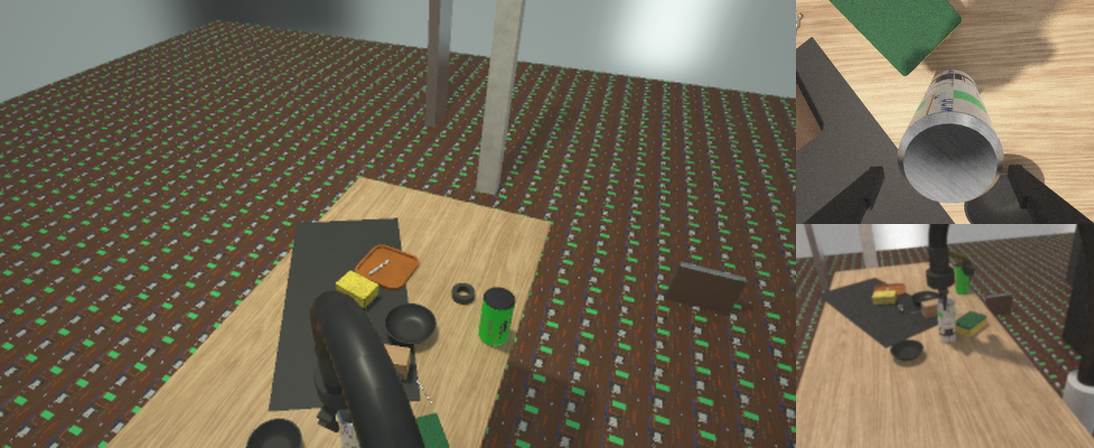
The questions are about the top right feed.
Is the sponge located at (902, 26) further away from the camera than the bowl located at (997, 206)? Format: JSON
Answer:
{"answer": false}
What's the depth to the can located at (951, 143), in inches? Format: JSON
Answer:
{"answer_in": 3.7}
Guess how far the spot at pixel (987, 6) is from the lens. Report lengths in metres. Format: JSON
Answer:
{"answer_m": 0.192}
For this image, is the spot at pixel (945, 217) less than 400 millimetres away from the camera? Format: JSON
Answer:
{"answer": true}
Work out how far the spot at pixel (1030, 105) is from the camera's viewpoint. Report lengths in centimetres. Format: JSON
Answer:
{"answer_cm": 22.4}
